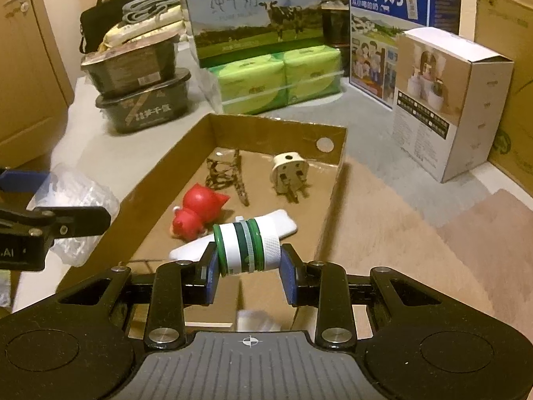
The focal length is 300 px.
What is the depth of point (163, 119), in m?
0.58
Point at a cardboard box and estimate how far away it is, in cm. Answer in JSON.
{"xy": [446, 123], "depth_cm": 31.3}
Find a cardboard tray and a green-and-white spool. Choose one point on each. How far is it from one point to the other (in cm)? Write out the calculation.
Cardboard tray: pixel (140, 231), depth ~ 33.5 cm
Green-and-white spool: pixel (249, 245), depth ~ 13.2 cm
Gap in the image plane ~ 13.4 cm
Depth gap = 33.5 - 13.2 = 20.3 cm
Straight-line distance = sqrt(gap in the image plane**2 + depth gap**2) = sqrt(13.4**2 + 20.3**2) = 24.3 cm
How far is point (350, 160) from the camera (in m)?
0.42
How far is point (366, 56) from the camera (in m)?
0.53
